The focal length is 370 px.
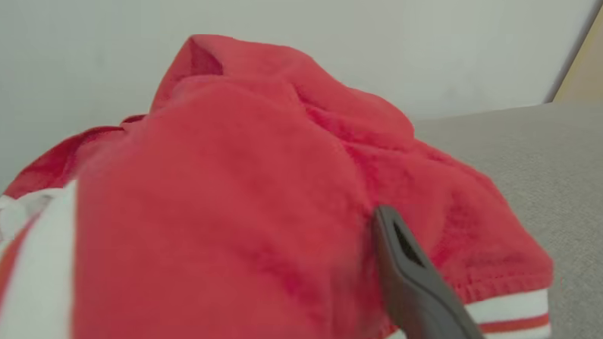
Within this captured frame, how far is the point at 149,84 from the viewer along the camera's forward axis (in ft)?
1.550

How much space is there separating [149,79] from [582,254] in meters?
0.471

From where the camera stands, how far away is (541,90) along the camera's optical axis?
0.972 m

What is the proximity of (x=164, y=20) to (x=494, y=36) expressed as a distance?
2.134 ft

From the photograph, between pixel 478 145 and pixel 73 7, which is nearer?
pixel 478 145

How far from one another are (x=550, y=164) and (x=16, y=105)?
53.9 cm

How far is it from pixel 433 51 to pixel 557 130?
1.229ft

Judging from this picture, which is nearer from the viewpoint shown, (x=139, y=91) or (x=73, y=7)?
(x=73, y=7)

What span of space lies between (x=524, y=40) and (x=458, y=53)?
214 millimetres

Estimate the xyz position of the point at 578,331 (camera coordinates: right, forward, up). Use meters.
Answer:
(0.120, 0.152, -0.070)

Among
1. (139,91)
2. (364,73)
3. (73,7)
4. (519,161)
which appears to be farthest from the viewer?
(364,73)

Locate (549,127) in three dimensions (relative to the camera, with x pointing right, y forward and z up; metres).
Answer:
(0.256, 0.380, 0.045)

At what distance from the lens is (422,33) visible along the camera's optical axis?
2.174ft

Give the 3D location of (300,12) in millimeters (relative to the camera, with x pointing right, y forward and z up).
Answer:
(-3, 529, 220)

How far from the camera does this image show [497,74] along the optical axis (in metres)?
0.840

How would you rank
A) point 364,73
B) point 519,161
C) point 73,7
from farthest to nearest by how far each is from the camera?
1. point 364,73
2. point 73,7
3. point 519,161

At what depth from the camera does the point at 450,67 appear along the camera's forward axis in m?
0.746

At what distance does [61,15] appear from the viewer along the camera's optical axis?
0.390 m

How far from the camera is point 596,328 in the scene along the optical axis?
0.154 m

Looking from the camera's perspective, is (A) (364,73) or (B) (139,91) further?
(A) (364,73)

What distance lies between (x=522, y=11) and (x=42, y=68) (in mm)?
857

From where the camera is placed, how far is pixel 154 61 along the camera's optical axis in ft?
1.514

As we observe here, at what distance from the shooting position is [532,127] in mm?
374
